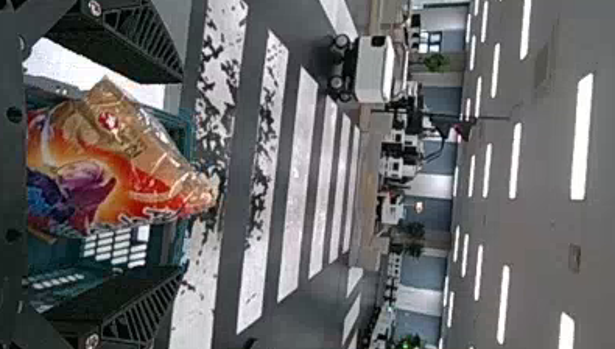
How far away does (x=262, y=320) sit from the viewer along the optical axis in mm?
2838

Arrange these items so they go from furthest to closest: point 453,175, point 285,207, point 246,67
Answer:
point 453,175 → point 285,207 → point 246,67

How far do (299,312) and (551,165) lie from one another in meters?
3.495

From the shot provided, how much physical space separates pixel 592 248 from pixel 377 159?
4.969 meters

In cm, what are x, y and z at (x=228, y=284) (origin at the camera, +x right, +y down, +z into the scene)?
(-53.4, 74.0, 227.0)

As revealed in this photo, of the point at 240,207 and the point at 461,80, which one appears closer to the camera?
the point at 240,207

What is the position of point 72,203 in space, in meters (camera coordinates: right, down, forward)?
(-0.209, 0.026, 0.299)

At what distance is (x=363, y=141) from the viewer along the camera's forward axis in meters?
6.584

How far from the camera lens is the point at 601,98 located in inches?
121.29

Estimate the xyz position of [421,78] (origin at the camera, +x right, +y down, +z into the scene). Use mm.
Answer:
(4678, -3946, 13846)

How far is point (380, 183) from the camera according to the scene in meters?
9.327

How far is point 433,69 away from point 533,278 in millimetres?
11090

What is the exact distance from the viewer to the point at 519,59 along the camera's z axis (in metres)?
5.913

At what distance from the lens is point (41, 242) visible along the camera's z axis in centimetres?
39.5

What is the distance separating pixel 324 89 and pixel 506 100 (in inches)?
177.72

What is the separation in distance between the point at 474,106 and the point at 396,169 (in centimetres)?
346.4

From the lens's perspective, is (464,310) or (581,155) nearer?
(581,155)

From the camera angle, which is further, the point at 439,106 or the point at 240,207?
the point at 439,106

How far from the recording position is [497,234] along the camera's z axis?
6.342 metres

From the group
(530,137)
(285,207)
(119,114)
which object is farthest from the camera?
(530,137)

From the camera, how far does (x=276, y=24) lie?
2.605m

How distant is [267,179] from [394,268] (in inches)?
466.44

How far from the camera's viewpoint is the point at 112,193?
0.296 m
